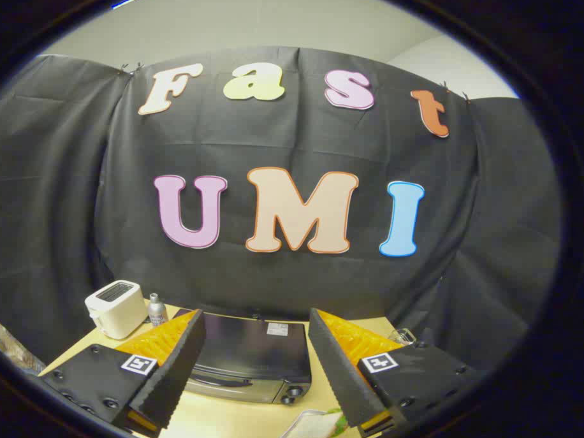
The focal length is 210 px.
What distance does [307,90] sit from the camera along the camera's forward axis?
0.63m

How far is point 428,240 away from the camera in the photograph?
2.353 ft

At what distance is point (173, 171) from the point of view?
2.141 feet

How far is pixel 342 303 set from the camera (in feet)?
2.42

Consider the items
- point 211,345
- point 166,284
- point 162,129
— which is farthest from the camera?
point 166,284

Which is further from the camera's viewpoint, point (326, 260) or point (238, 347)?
point (326, 260)

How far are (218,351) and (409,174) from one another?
2.790ft

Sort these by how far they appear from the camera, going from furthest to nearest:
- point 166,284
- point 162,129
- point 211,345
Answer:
point 166,284, point 162,129, point 211,345

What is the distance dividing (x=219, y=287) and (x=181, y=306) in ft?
0.77

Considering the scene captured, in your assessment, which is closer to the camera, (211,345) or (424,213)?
(211,345)

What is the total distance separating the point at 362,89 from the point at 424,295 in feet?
3.42

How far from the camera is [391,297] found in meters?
0.75

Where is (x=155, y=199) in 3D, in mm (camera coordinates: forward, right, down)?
(667, -508, -91)

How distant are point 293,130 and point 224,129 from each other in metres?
0.24

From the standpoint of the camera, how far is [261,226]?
2.226ft

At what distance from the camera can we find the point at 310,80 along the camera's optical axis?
0.62 meters

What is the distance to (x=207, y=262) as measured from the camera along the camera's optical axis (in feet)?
2.30

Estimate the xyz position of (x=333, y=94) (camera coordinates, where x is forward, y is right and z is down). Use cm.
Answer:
(63.1, 17.1, -52.7)

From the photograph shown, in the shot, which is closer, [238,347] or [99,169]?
[238,347]

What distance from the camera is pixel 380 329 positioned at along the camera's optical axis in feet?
2.17

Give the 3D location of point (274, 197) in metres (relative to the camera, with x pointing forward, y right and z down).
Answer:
(0.666, -0.055, -0.078)

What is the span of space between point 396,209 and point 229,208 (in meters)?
0.59

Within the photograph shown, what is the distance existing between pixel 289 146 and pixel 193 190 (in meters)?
0.37
